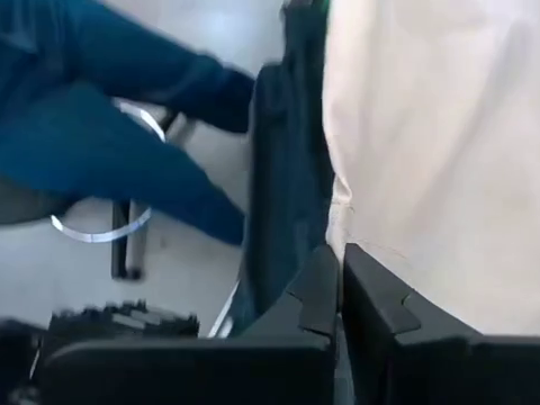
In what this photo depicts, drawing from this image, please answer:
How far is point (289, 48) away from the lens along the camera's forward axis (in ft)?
1.075

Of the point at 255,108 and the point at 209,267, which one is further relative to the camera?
the point at 209,267

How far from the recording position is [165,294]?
1.406 metres

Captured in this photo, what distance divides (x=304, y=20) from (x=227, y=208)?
27.48 inches

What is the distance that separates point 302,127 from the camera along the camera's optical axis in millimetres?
311

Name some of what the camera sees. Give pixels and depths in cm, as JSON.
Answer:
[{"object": "dark garment", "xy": [280, 169], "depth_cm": 36.9}]

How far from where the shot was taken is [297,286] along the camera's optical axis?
0.243 ft

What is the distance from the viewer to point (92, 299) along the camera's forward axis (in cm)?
146.2

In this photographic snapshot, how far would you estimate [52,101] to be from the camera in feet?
1.793

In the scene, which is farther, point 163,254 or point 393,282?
point 163,254

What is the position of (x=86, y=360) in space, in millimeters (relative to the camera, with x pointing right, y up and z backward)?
(-17, -15, -35)

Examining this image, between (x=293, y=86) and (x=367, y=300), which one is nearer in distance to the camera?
(x=367, y=300)

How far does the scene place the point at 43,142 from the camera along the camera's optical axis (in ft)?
1.785

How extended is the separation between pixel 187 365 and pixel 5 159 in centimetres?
61.6

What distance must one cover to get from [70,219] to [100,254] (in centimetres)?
20.2

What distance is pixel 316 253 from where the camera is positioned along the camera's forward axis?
0.092m

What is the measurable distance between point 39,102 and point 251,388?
2.014 ft

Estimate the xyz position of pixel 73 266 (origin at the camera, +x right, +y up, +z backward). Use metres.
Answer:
(-0.770, -0.252, -1.508)
